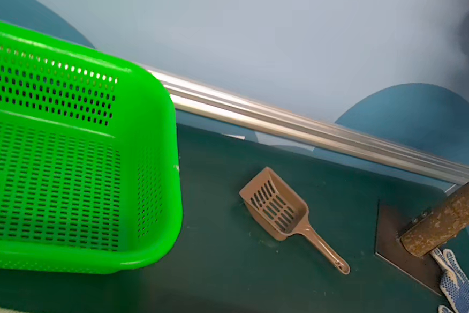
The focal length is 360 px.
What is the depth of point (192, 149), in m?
0.535
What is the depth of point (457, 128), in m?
0.660
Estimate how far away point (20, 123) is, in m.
0.426
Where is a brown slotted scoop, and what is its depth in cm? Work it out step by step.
Position in the image: (278, 208)
Endpoints: (250, 181), (342, 273)
Apparent size = √((342 - 250)² + (273 - 181)²) = 130 px
Actual size ≈ 18.2 cm
Distance from the camera = focal length × actual size / apparent size = 360 × 18.2 / 130 = 50.4 cm
